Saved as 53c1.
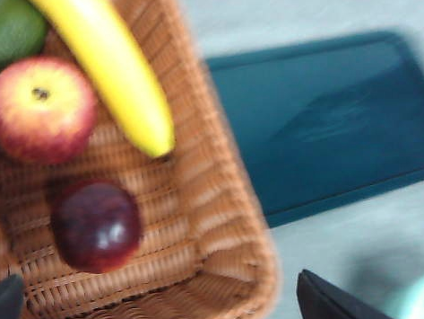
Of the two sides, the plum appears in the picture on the left.
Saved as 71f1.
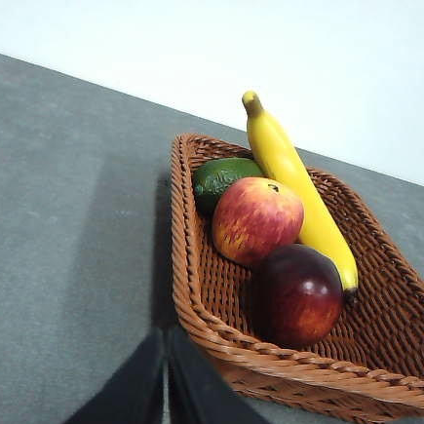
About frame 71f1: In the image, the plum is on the right.
